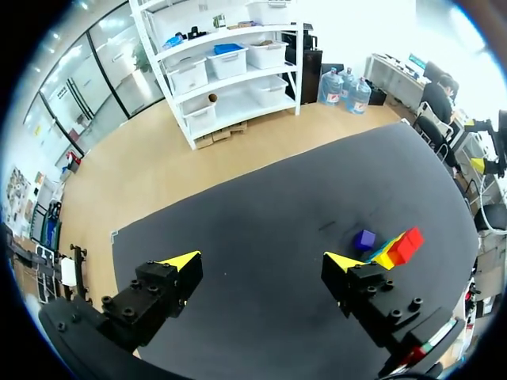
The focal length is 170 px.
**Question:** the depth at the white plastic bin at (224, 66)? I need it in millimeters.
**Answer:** approximately 923 mm

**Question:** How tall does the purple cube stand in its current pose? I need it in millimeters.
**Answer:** approximately 31 mm

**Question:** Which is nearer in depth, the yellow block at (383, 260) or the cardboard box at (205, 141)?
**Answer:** the yellow block

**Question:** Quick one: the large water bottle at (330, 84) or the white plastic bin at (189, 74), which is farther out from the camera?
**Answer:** the large water bottle

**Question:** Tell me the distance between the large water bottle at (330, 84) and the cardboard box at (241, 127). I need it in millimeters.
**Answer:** approximately 1068 mm

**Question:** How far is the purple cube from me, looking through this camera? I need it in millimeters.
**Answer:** approximately 260 mm

